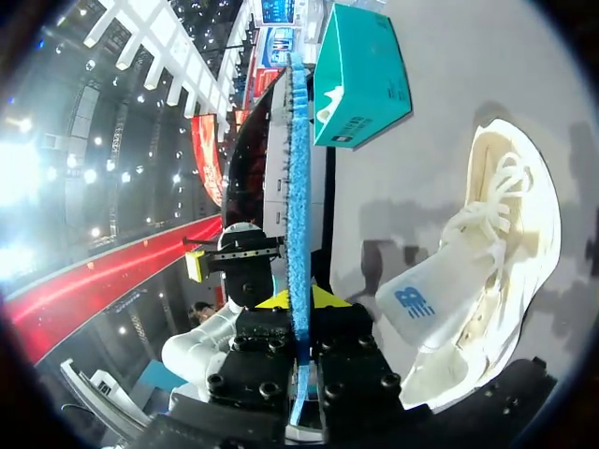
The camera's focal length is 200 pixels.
Given 0.67 metres, is the spot at pixel column 415, row 255 nearer the camera than that? Answer yes or no. -> Yes
what depth is the spot at pixel column 262, row 76 at -> Around 6.0 metres
In this photo, does the spot at pixel column 233, row 166 lie less than 4.9 metres from the point the shot was taken from? Answer yes or no. -> Yes
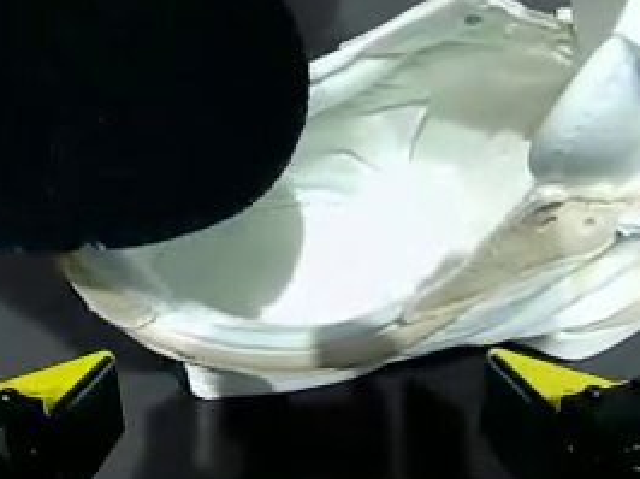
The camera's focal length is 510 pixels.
Given 0.051 metres, is the spot at pixel column 196, row 304 nearer the camera than that? Answer yes or no. -> No
In this photo, does the spot at pixel column 436, row 13 lie less than 0.09 metres from the point the shot was taken from? Answer yes or no. -> No
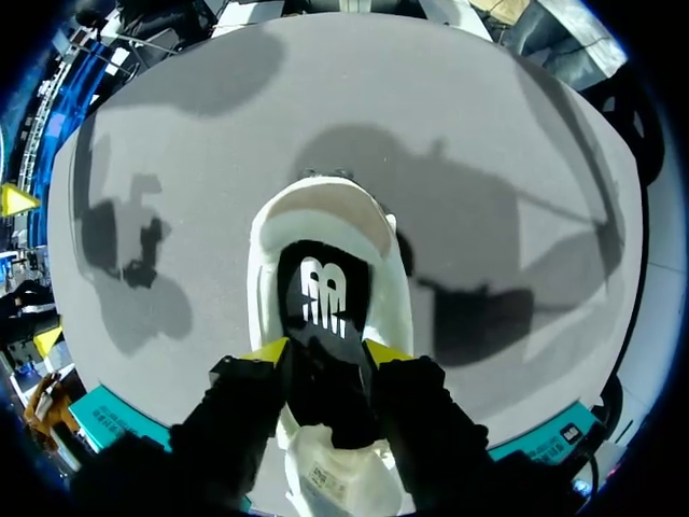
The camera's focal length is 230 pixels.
Given 0.3 metres, is the spot at pixel column 453, row 362 nearer the camera than that? Answer yes or no. -> Yes
In this photo, does the spot at pixel column 495, row 209 lie less than 0.41 metres from the point the shot was taken from? Answer yes or no. -> Yes
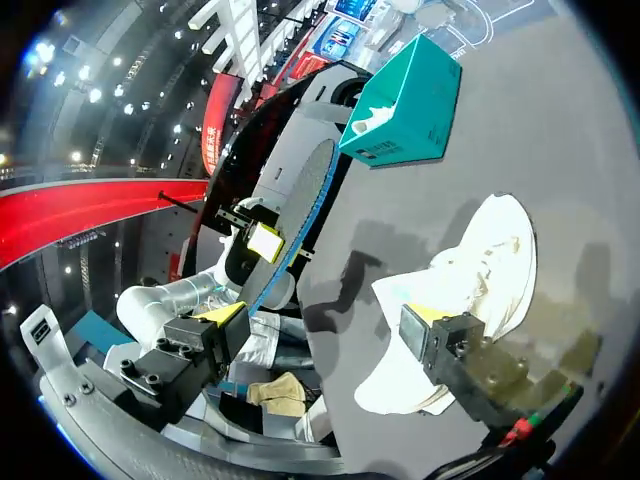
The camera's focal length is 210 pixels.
Given 1 metre, is the spot at pixel column 280, row 193 nearer the camera than that? Answer yes or no. -> No
In this photo, does the spot at pixel column 344, row 396 lie less than 0.6 metres from the point the shot was taken from? Answer yes or no. -> Yes
